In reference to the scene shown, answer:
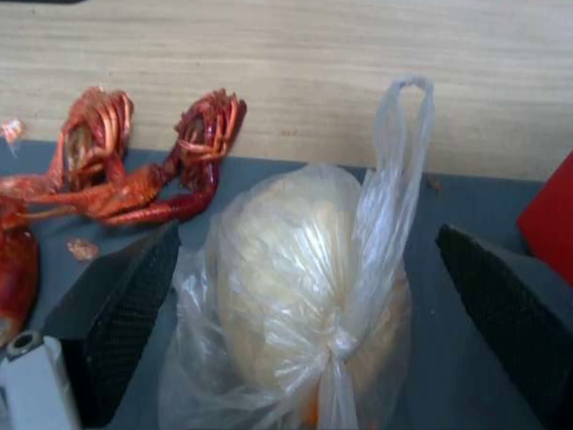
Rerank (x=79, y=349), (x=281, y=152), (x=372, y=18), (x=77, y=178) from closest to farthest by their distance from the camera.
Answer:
(x=79, y=349) → (x=77, y=178) → (x=281, y=152) → (x=372, y=18)

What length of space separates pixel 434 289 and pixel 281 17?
233 mm

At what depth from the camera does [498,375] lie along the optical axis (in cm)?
13.7

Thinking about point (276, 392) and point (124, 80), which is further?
point (124, 80)

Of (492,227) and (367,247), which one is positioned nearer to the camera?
(367,247)

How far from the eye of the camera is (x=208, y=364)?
11.6 cm

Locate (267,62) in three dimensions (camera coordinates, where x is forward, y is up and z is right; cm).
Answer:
(25.4, 9.3, -1.5)

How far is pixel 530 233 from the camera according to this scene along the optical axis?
16.4 centimetres

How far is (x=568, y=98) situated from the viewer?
25.3 cm

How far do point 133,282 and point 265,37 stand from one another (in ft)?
0.759

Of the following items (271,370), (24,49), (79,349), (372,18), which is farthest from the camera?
(372,18)

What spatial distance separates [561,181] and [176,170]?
7.66 inches

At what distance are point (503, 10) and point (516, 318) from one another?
355 mm

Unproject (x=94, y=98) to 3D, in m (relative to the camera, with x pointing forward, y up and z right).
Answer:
(0.175, 0.050, -0.109)

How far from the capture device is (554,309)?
7.5cm

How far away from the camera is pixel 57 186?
154 millimetres

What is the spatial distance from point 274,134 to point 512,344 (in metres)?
0.156

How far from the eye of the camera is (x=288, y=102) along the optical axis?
0.744 feet

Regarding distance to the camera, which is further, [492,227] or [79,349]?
[492,227]

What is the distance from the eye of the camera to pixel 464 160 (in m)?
0.207

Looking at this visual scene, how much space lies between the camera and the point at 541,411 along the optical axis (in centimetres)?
7.6

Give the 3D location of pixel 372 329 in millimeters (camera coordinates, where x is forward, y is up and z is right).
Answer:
(102, -28, 28)

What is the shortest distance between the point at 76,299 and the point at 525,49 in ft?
1.219
